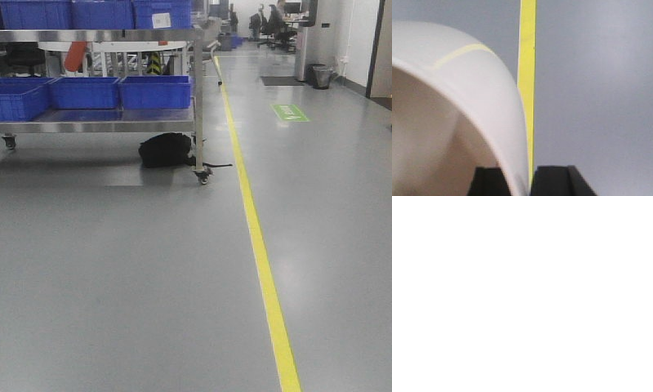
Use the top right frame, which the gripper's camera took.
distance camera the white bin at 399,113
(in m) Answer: 0.19 m
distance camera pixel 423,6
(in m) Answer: 1.33 m
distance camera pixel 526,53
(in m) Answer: 1.24 m
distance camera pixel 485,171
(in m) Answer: 0.11 m
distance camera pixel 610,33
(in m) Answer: 1.25 m
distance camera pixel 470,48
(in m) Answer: 0.12 m
